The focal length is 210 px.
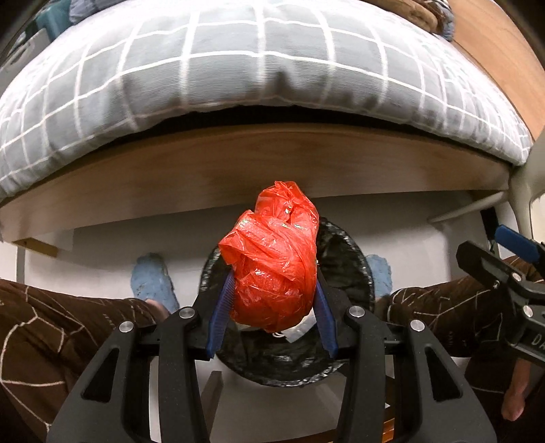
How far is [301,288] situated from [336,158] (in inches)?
7.64

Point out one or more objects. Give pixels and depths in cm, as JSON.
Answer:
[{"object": "crumpled red plastic bag", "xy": [272, 262], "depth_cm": 9.0}, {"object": "black bag", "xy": [343, 259], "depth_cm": 35.1}, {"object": "grey checked cover", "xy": [259, 74], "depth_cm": 10.6}]

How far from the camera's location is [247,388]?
0.46 m

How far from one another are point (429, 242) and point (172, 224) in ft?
2.95

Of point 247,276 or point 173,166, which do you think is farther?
point 173,166

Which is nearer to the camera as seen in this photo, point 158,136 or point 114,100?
point 114,100

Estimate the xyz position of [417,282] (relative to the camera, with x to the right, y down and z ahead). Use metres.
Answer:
(0.515, 0.205, 0.585)

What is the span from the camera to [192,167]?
8.39 inches

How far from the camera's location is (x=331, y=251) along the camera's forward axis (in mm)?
368

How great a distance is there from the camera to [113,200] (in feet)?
0.77

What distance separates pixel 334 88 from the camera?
12.1 centimetres

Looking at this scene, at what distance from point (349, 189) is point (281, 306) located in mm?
285

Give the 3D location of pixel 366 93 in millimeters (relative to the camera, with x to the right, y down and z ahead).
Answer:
(73, -99, 125)

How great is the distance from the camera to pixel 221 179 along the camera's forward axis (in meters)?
0.25

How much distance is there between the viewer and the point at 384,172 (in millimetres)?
284

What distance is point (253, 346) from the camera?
339 mm

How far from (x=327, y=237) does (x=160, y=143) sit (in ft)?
0.94
